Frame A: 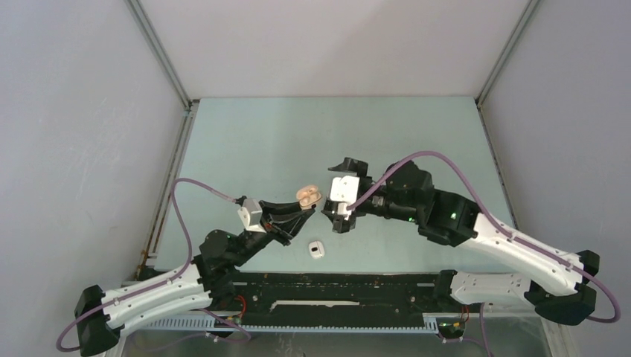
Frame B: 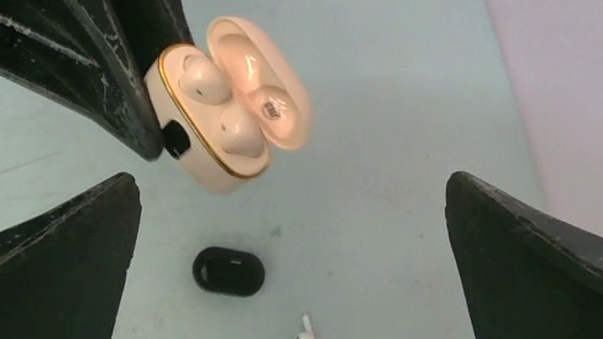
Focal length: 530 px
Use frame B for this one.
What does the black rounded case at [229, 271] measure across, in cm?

3.8 cm

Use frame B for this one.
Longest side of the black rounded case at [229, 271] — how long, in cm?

6.4 cm

